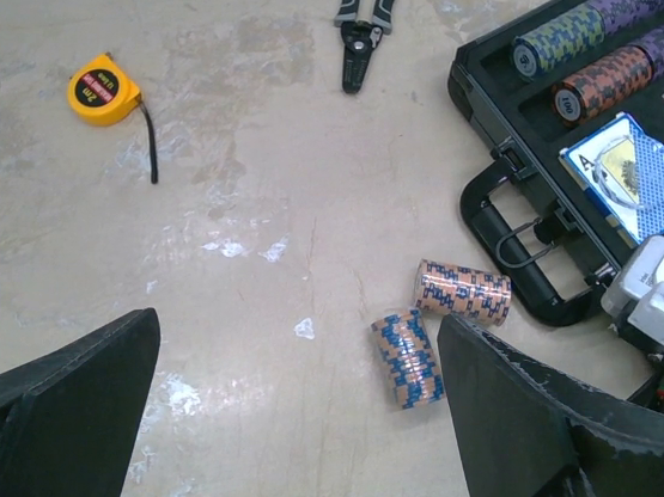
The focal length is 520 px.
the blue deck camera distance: 15.1 inches.
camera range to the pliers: 19.0 inches.
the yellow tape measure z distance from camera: 18.0 inches.
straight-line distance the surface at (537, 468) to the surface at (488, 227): 14.0 inches.
